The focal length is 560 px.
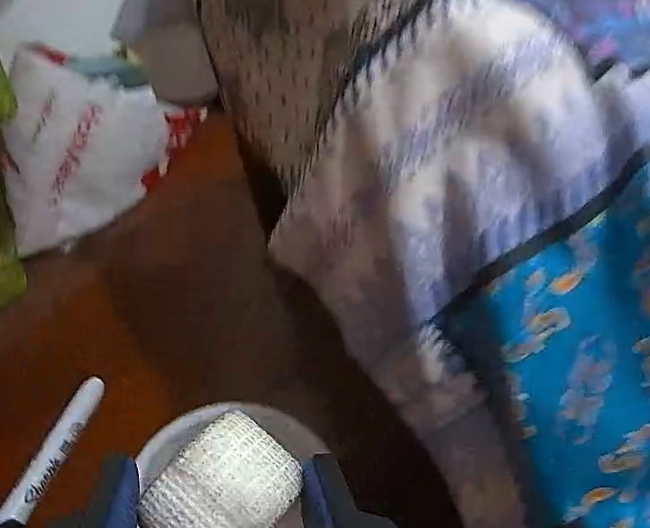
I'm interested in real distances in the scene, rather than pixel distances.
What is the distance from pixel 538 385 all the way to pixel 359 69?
0.16 m

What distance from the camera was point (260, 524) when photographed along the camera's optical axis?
10.7cm

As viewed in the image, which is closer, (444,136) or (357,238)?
(444,136)

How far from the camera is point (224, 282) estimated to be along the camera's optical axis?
29.49 inches

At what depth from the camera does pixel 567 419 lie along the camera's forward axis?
209 millimetres

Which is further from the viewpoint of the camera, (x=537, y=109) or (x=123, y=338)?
(x=123, y=338)

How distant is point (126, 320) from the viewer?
0.73 meters

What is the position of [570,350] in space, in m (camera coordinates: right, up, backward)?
(0.104, -0.033, -0.215)

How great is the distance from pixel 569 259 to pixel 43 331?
0.72m

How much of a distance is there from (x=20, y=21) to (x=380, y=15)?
85.7 centimetres

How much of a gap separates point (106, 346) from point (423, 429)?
538 millimetres

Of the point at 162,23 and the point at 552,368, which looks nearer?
the point at 552,368

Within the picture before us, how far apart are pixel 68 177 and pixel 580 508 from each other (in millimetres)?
762

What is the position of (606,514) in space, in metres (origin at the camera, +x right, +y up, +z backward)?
(0.123, -0.097, -0.195)

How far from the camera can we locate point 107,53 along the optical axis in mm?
968

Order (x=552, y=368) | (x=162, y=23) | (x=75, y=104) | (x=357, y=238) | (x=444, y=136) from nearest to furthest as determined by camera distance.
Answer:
(x=552, y=368) → (x=444, y=136) → (x=357, y=238) → (x=162, y=23) → (x=75, y=104)

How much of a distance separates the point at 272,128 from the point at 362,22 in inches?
5.35

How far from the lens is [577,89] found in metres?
0.22

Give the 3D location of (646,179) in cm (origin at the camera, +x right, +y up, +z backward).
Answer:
(13.4, 3.8, -20.0)

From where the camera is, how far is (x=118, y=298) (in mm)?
747

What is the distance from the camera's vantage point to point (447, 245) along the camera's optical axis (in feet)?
0.81

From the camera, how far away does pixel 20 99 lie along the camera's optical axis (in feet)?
2.27

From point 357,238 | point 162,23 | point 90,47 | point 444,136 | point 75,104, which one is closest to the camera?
point 444,136
